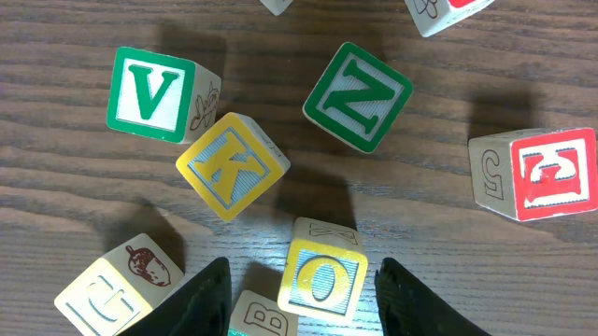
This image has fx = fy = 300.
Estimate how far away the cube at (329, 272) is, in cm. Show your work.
True size ≈ 3.0 cm
Endpoints: (286, 262), (364, 280)
Apparent size = √((364 - 286)² + (280 - 262)²) = 80 px
Depth = focal length × true size / apparent size = 300 × 3.0 / 80 = 11.2 cm
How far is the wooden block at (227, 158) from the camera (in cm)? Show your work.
True size ≈ 2.9 cm
Endpoints: (205, 133), (259, 194)
Apparent size = √((259 - 205)² + (194 - 133)²) = 81 px
Depth = focal length × true size / apparent size = 300 × 2.9 / 81 = 10.7 cm
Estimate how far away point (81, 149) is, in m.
0.143
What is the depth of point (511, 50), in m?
0.131
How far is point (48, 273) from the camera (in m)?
0.151
